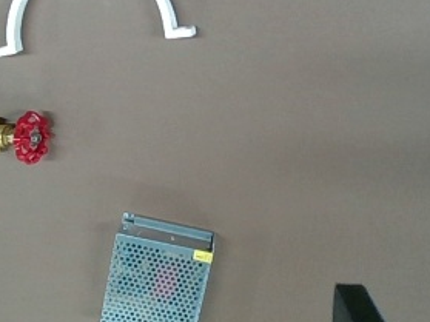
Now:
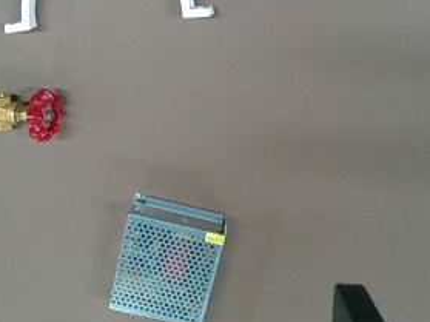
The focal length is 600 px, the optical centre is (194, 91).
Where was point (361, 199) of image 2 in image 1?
[348, 213]
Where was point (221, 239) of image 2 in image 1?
[209, 257]
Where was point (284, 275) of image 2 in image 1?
[274, 291]
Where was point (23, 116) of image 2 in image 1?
[11, 138]
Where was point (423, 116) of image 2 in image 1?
[405, 129]
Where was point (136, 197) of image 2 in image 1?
[124, 217]
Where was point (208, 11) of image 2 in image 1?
[191, 31]
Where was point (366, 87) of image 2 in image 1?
[348, 102]
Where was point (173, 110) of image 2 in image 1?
[159, 129]
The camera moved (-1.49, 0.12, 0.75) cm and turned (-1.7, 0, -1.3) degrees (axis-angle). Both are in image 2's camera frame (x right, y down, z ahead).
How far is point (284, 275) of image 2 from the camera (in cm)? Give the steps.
Match in image 1: (274, 291)
Lens distortion: small
Without the rotation = (274, 291) rotated by (1.7, 0, 1.3) degrees = (269, 273)
Parallax in x = 269 - 284 = -15 px
Pixels from centre = 269 - 194 = 75 px
Depth = (focal length * move right - pixels from centre * move ahead) / parallax = (600 * (-1.49) - 75 * 0.75) / (-15) = (-894 - 56.25) / (-15) = -950.25 / (-15) = 63.4 cm
